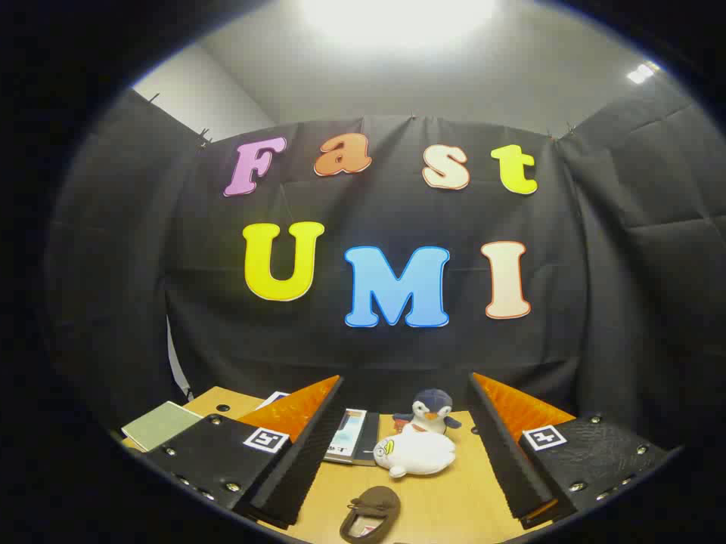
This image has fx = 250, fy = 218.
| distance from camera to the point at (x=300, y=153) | 90.8 centimetres |
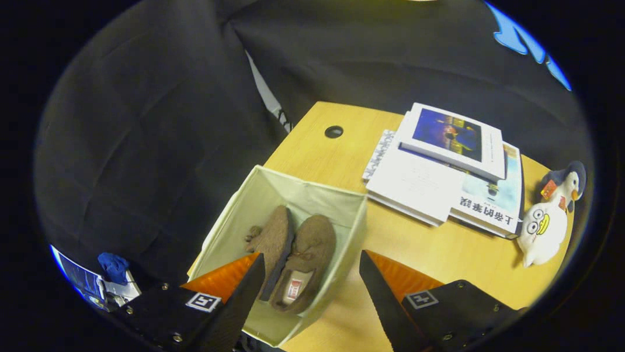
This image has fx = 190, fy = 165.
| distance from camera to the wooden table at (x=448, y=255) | 27.4 centimetres |
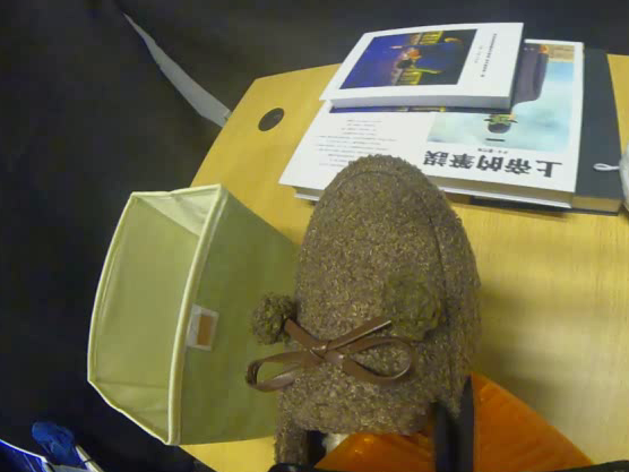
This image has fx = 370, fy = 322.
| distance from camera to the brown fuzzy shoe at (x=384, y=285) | 11.7 centimetres |
